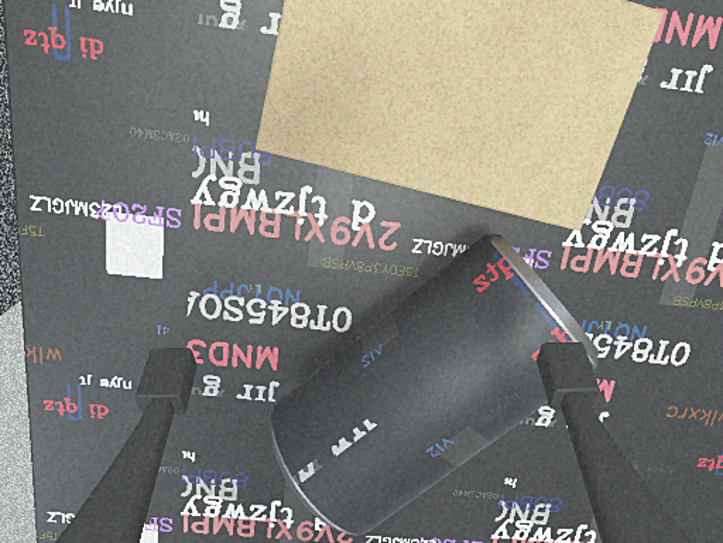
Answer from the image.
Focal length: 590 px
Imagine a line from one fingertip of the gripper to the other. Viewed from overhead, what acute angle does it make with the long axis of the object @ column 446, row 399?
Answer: 40 deg
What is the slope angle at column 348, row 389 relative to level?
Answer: 58 deg
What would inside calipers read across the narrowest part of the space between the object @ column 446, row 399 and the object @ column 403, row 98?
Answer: 1.3 cm
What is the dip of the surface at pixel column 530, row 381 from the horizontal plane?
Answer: 11 deg
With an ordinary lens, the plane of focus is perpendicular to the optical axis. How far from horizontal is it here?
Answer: 19 deg
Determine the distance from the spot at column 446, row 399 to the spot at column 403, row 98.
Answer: 10.4 cm
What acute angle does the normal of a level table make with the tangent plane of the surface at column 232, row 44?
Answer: 90 deg
